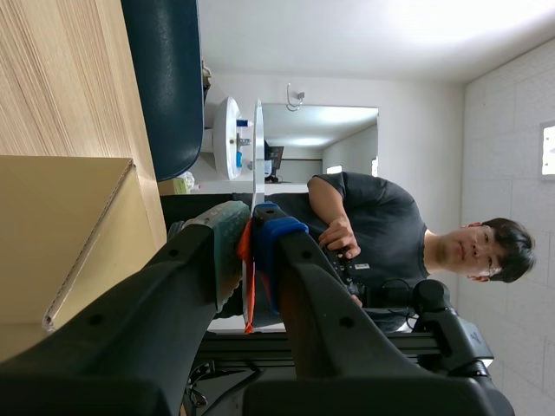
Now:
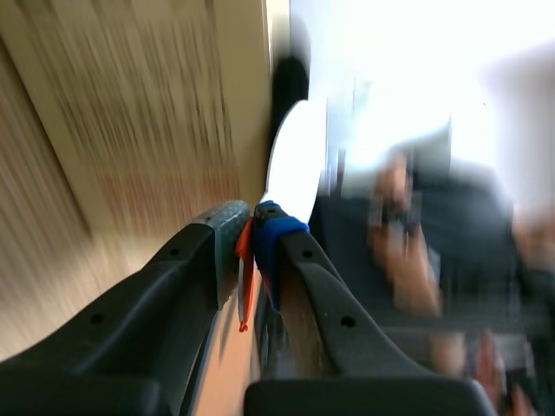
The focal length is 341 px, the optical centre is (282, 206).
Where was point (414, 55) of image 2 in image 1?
[345, 61]
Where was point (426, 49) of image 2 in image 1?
[355, 57]
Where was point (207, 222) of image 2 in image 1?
on the gripper
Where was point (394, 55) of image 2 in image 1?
[325, 60]
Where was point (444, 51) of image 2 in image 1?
[371, 60]
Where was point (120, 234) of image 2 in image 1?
out of view
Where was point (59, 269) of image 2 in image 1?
out of view
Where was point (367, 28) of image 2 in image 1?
[298, 35]
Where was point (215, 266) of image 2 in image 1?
on the gripper
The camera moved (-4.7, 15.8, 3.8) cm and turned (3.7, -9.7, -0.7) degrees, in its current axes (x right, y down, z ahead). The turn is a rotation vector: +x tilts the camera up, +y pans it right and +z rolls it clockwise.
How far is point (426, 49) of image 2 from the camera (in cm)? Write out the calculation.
Same point in image 1: (355, 57)
Lens distortion: small
Corrected for the turn = (355, 57) rotated by (-3.7, 9.7, 0.7) degrees = (417, 77)
Shift in y = 77 - 49 = 28 px
Pixels from centre = 77 - 206 = -129 px
Depth = (focal length * move down - pixels from centre * move ahead) / shift = (341 * 15.8 - (-129) * 3.8) / 28 = (5387.8 - (-490.2)) / 28 = 5878 / 28 = 209.9 cm
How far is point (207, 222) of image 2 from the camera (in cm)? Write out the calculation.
Same point in image 1: it moves with the camera, so can't triangulate
Depth by eye ~ 9.3 cm
